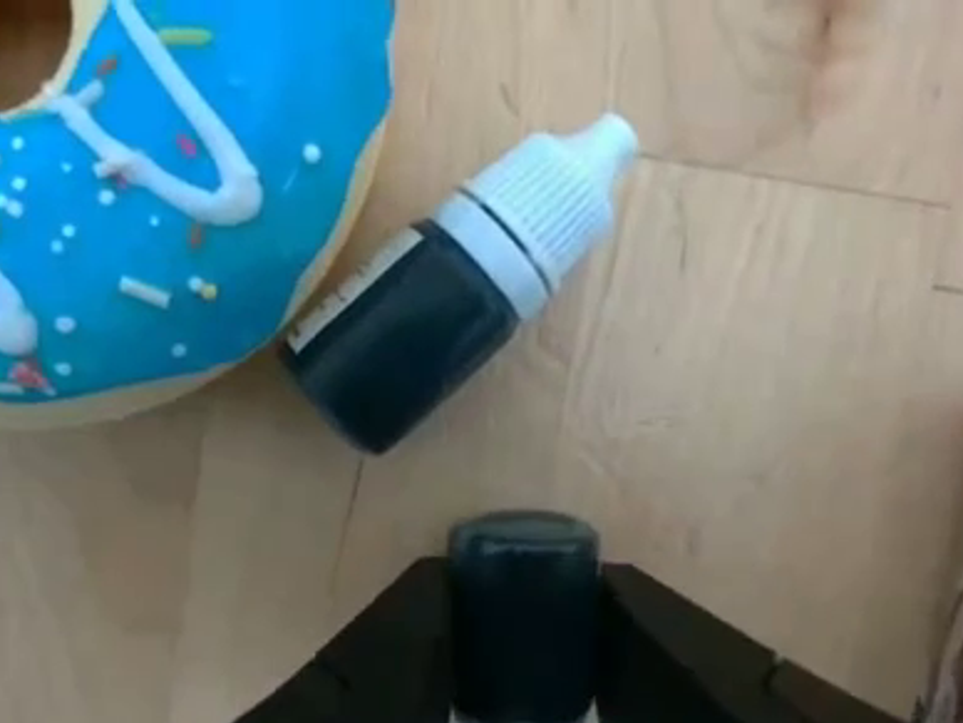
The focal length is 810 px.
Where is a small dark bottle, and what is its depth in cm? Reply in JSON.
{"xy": [420, 319], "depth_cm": 8.7}
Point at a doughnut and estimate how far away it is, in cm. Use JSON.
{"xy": [23, 262], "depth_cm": 7.2}
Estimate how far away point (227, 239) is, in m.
0.075
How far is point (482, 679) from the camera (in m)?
0.097
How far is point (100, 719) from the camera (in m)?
0.110
